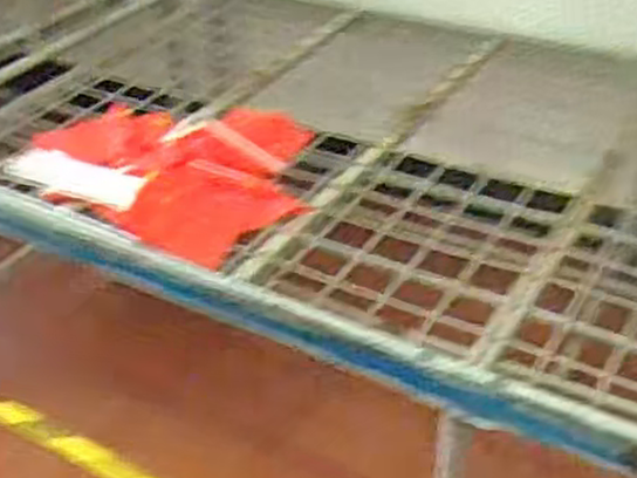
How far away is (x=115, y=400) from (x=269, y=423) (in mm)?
308

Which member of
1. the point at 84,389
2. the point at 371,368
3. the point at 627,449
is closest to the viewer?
the point at 627,449

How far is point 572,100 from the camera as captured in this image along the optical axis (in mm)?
1436

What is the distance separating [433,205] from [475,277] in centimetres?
18.0

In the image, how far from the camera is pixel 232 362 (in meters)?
1.760

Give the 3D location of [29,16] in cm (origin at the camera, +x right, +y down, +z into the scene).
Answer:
(-57.5, -44.2, 175.9)

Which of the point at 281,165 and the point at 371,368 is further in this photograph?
the point at 281,165

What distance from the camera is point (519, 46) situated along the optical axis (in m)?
1.564

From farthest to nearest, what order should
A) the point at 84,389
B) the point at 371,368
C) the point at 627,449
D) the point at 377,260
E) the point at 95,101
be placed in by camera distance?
the point at 84,389 → the point at 95,101 → the point at 377,260 → the point at 371,368 → the point at 627,449

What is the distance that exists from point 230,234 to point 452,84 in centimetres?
53.1

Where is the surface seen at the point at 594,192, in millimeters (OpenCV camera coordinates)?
(414, -70, 1362)

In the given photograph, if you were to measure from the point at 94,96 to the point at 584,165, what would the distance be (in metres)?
0.845

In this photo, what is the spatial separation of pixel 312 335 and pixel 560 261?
1.082ft

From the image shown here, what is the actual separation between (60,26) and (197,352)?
2.367 ft

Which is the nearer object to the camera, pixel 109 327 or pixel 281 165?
pixel 281 165

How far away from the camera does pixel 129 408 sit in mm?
1749

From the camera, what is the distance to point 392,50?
1.638 metres

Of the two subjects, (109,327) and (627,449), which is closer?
(627,449)

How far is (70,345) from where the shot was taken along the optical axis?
5.651 feet

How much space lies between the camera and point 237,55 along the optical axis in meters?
1.742

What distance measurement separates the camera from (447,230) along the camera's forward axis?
47.41 inches

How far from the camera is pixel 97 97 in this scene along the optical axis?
5.186 feet

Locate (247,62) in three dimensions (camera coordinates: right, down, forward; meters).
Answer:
(-0.137, -0.340, 1.722)
